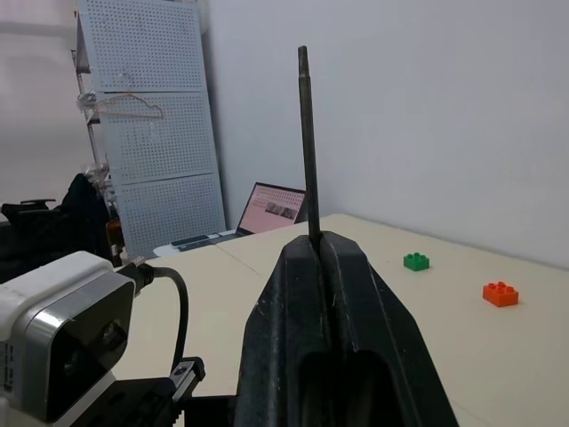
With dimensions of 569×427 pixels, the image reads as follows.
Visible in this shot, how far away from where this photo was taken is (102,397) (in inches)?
5.70

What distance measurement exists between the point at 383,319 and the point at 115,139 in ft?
4.546

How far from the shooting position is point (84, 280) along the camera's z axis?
130 millimetres

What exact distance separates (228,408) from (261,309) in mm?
122

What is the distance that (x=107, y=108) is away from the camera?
4.064 ft

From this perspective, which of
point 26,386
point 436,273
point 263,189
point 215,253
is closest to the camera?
point 26,386

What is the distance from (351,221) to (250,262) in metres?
0.321

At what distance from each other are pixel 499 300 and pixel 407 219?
13.28 inches

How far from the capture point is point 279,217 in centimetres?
106.4

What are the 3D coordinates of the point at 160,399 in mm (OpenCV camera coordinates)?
(-51, 79, 147)

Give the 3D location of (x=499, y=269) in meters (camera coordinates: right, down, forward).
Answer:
(0.355, 0.089, 0.568)

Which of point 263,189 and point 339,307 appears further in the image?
point 263,189

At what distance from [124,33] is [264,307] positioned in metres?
1.440

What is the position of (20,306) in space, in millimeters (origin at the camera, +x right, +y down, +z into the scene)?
(-82, 29, 110)

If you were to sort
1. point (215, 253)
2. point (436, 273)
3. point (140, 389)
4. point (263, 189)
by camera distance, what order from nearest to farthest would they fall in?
point (140, 389)
point (436, 273)
point (215, 253)
point (263, 189)

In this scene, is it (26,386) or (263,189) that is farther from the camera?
(263,189)

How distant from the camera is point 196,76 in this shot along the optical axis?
53.96 inches

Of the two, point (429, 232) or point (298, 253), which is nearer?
point (298, 253)

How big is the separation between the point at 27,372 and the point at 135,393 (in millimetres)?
51

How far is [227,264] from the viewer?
683mm

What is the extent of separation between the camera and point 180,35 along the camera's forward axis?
1321 millimetres

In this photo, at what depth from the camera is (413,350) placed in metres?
0.061

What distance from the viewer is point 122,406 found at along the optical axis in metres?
0.142
